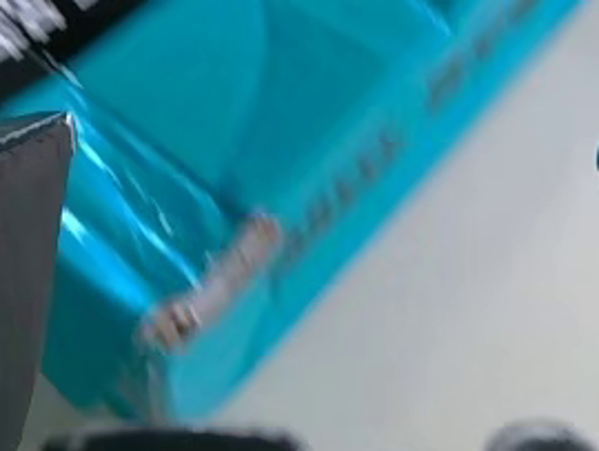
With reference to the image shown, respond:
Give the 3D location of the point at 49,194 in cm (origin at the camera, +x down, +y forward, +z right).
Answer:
(-0.3, 9.3, -2.7)

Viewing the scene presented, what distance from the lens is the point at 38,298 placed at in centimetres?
8.8

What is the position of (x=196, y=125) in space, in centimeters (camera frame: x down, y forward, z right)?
(-1.8, 15.4, -1.8)

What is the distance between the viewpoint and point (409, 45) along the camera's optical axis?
0.545ft

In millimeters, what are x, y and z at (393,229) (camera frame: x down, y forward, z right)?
(1, 231, 25)

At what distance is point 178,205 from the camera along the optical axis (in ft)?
0.488

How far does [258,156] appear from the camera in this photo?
154 millimetres

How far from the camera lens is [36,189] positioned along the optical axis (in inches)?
3.42

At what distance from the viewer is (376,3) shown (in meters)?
0.168

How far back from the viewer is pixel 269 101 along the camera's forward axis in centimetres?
15.8

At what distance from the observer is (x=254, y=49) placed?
160 mm

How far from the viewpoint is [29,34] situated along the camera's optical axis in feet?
0.504
